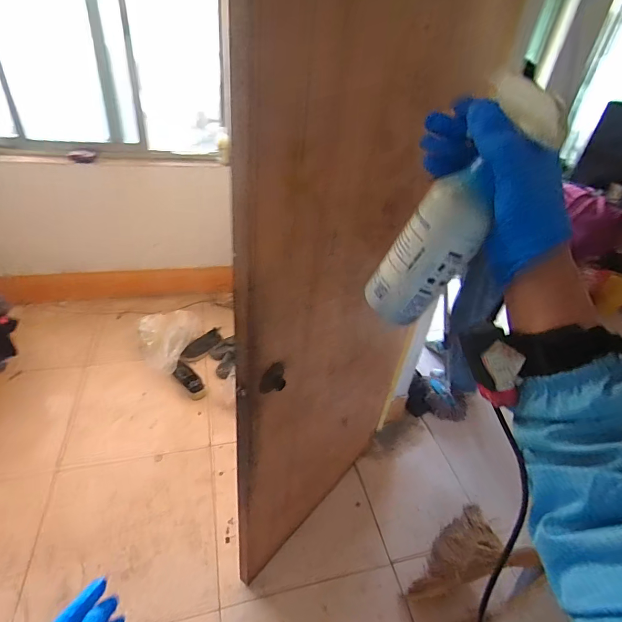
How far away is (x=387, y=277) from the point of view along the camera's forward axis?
37.3cm

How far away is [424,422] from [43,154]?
2.623 m

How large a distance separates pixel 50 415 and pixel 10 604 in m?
0.850

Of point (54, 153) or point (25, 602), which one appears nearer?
point (25, 602)

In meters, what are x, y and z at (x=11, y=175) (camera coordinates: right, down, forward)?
(-1.742, -0.789, 2.224)

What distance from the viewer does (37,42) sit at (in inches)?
77.22

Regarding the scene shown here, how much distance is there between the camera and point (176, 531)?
148.5 cm

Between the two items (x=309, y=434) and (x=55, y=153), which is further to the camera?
(x=55, y=153)

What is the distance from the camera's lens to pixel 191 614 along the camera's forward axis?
1.254 metres

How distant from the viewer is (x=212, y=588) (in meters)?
1.320

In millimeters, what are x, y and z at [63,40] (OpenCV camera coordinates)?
(-1289, -1413, 1996)

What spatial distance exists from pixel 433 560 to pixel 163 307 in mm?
2080

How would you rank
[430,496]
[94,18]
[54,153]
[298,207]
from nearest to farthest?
1. [298,207]
2. [430,496]
3. [94,18]
4. [54,153]

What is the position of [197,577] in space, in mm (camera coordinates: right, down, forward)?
(-398, 932, 1338)

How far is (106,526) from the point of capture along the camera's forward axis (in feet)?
4.816

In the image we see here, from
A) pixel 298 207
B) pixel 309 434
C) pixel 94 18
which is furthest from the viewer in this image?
pixel 94 18

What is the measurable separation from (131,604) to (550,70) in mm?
3177

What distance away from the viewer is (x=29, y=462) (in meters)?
1.708

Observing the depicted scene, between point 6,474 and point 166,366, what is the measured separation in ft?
2.579

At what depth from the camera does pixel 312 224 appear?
61.9cm

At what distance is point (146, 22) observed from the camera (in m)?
2.000

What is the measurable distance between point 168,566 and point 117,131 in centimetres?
225.1

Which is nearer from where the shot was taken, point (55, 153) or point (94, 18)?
point (94, 18)
